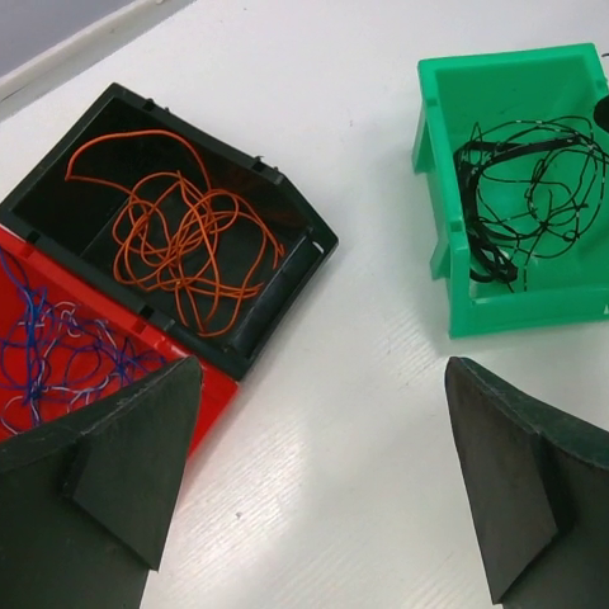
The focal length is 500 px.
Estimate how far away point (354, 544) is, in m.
0.317
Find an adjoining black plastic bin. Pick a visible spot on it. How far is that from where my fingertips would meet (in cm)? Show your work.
Where the fingertips would meet: at (322, 365), depth ~ 14.9 cm
Adjoining black plastic bin: at (64, 216), depth ~ 33.7 cm
Forward = object depth - fingertip depth = 33.7 - 14.9 = 18.8 cm
Right of the fingertips ~ -18.5 cm
Down from the fingertips ~ -8.1 cm
Total distance = sqrt(forward**2 + right**2 + down**2) = sqrt(18.8**2 + (-18.5)**2 + (-8.1)**2) = 27.6 cm
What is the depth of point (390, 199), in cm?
38.4
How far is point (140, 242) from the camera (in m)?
0.373
